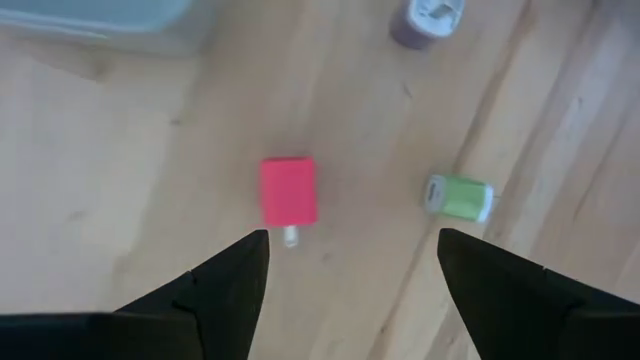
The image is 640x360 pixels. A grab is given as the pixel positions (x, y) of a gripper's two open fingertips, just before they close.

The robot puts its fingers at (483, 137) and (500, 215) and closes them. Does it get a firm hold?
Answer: No

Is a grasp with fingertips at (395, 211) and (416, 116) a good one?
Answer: No

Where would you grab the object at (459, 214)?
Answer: [[441, 154], [462, 232]]

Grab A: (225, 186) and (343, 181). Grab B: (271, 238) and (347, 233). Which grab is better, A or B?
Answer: A

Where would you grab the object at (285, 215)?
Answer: [[245, 188], [325, 184]]

